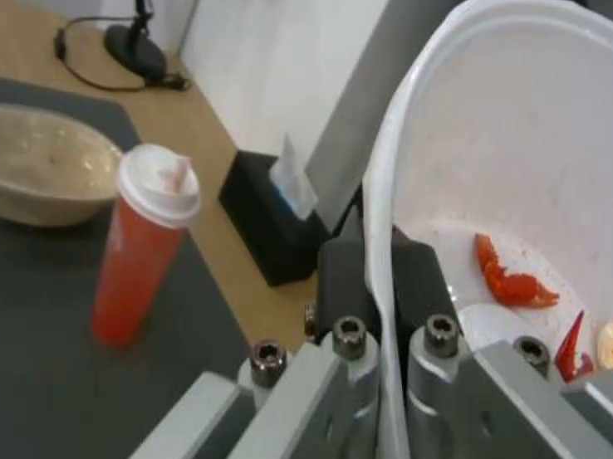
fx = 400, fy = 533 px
**Could you estimate how far the spot at [315, 68] is from the camera? Give it in meters.**
0.887m

**Find a white bowl and give the pixel.**
[599, 173]

**So how far away from us is the spot at [453, 363] in this picture? Give it in meters.**
0.085m

